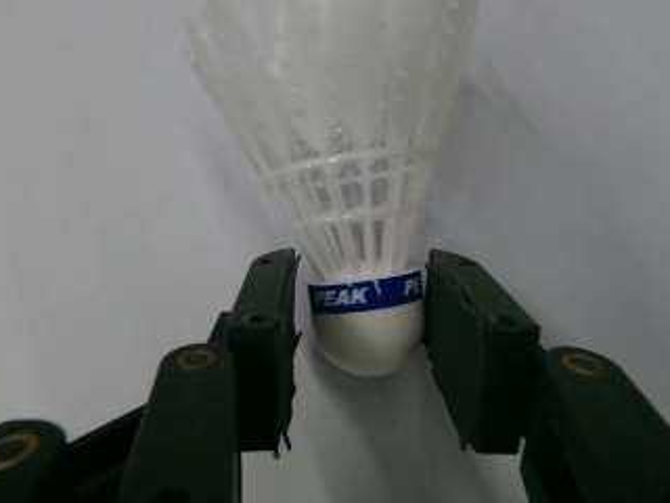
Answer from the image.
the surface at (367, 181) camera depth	8 centimeters
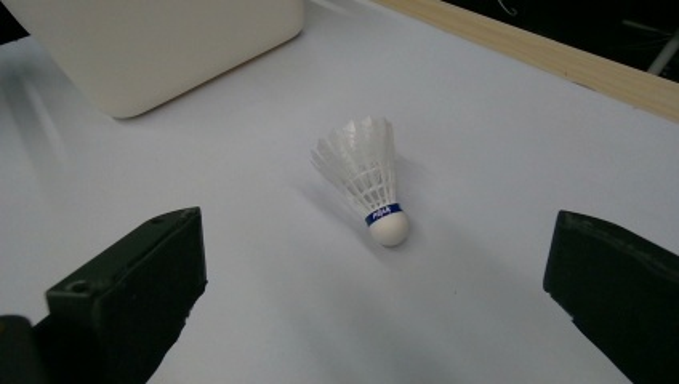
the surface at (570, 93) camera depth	31 centimeters
